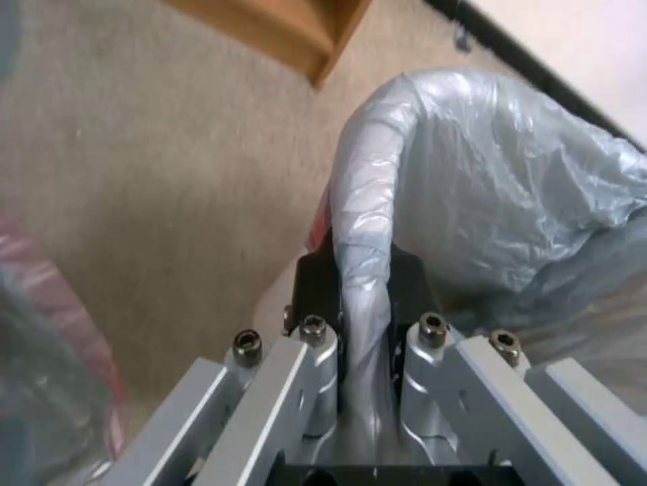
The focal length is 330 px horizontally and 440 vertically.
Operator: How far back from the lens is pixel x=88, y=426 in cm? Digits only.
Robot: 26.7
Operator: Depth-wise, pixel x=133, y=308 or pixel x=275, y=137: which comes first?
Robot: pixel x=133, y=308
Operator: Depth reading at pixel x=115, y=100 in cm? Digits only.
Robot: 37.2
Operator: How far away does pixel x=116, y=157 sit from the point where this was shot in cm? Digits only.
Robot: 35.8
